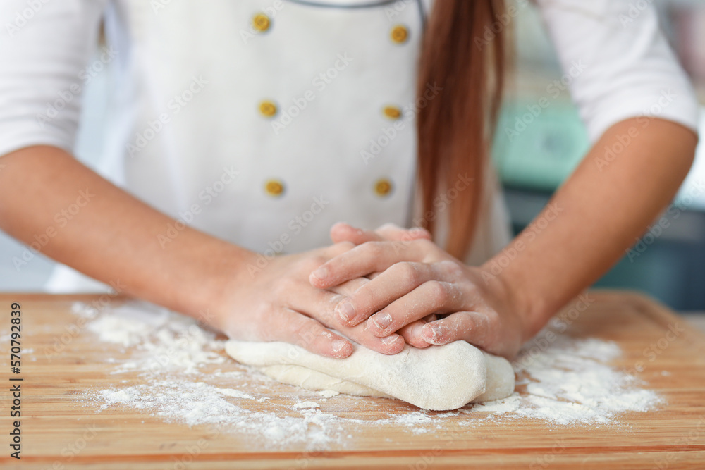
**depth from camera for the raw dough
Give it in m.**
0.734

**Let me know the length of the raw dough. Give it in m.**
0.230

